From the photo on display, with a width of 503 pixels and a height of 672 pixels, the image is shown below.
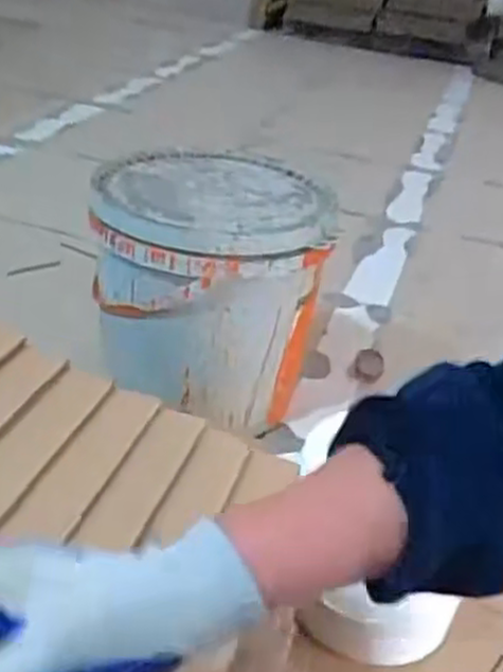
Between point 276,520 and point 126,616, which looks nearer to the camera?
point 126,616

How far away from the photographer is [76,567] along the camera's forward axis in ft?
0.98

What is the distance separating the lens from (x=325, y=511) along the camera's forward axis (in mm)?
343

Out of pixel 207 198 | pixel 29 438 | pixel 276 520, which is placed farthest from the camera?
pixel 207 198

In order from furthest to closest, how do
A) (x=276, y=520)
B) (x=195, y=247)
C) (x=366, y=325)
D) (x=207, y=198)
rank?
(x=366, y=325)
(x=207, y=198)
(x=195, y=247)
(x=276, y=520)

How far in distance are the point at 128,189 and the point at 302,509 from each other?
0.79 m

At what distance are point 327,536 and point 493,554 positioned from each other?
3.26 inches

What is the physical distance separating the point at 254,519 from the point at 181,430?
0.813ft

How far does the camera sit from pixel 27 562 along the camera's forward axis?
0.972 feet

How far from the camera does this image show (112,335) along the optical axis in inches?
41.72

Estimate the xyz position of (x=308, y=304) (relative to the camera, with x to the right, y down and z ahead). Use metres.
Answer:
(0.077, -0.042, 1.094)

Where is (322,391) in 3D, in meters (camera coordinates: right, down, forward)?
(0.115, 0.091, 1.308)

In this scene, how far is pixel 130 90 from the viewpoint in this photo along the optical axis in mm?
2518

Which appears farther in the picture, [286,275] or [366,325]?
[366,325]

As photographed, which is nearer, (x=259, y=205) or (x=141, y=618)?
(x=141, y=618)

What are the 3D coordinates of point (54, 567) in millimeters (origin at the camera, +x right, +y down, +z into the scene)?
(-75, 88, 296)

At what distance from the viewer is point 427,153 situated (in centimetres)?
239.1

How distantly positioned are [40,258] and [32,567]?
1.30 metres

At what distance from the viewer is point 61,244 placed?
5.126 feet

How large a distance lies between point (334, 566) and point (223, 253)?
65.5 centimetres

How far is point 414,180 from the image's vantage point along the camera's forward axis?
6.992 feet

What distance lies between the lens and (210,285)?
99.7 cm

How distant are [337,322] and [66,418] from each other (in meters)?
0.93
